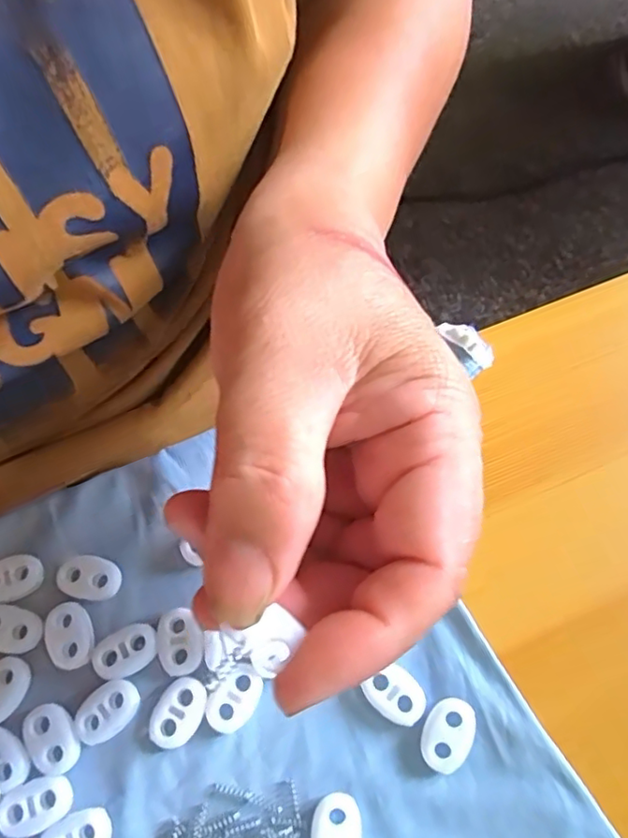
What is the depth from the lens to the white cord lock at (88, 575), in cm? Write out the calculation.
Edges: (55, 578), (122, 578)
Real span across the view ≈ 2.4 cm
Apparent span = 122 - 55 = 67 px
Focal length ≈ 580 px
Depth = focal length · real span / apparent span = 580 · 2.4 / 67 = 20.8 cm
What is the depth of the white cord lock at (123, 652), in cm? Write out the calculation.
Edges: (92, 667), (155, 634)
Real span across the view ≈ 2.4 cm
Apparent span = √((155 - 92)² + (667 - 634)²) = 71 px
Depth = focal length · real span / apparent span = 580 · 2.4 / 71 = 19.6 cm
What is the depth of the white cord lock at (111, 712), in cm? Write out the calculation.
Edges: (79, 740), (134, 685)
Real span across the view ≈ 2.5 cm
Apparent span = √((134 - 79)² + (740 - 685)²) = 78 px
Depth = focal length · real span / apparent span = 580 · 2.5 / 78 = 18.6 cm
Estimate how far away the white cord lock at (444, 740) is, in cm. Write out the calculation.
Edges: (448, 697), (448, 774)
Real span across the view ≈ 2.5 cm
Apparent span = 774 - 697 = 77 px
Depth = focal length · real span / apparent span = 580 · 2.5 / 77 = 18.8 cm
